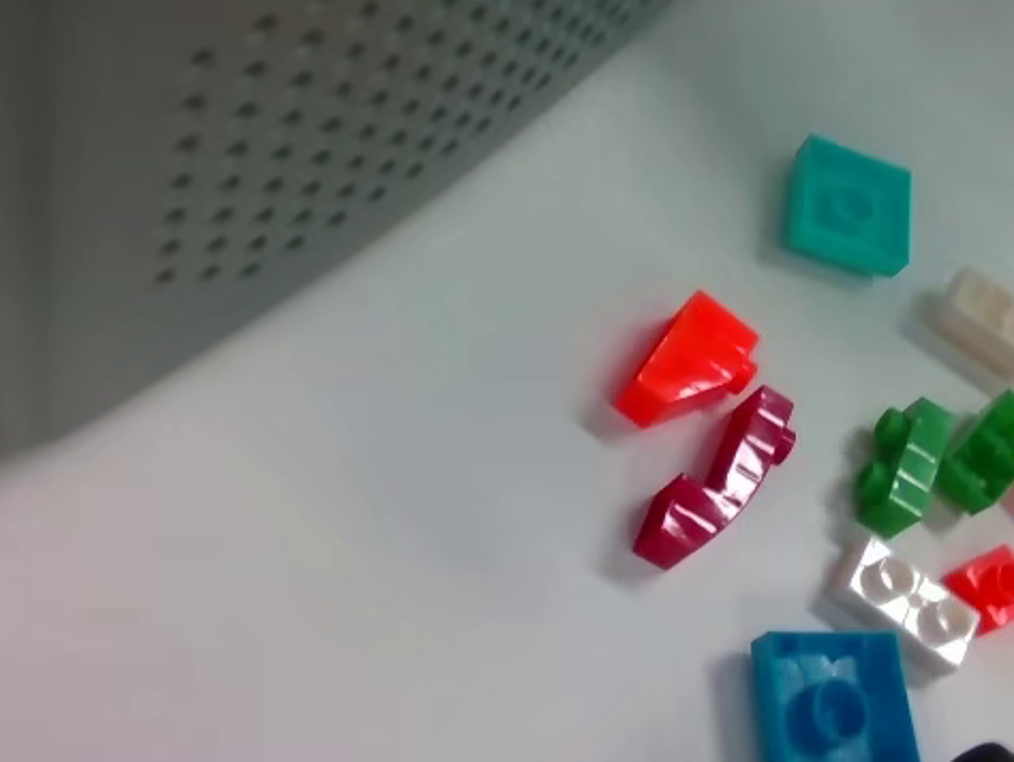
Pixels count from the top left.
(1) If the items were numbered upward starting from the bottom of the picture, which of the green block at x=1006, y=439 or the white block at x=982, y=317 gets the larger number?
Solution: the white block
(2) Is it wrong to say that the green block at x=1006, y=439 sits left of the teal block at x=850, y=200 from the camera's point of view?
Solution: yes
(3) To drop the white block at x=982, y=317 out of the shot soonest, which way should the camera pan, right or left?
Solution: left
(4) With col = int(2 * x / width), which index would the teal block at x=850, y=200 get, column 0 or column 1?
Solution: column 1
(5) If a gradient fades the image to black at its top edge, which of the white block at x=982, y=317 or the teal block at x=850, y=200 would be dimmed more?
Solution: the teal block
